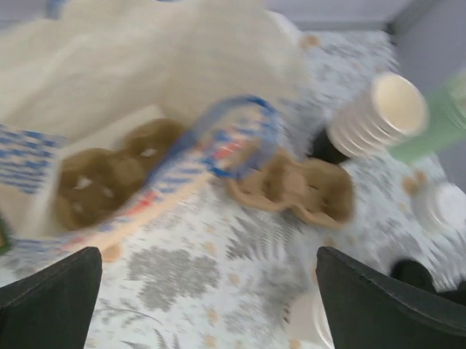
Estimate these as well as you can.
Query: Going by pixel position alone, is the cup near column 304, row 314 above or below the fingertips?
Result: below
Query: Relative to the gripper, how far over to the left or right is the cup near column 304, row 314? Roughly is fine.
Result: right: 116 millimeters
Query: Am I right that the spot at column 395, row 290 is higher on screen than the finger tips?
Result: no
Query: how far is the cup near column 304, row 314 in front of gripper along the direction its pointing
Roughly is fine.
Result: about 114 millimeters
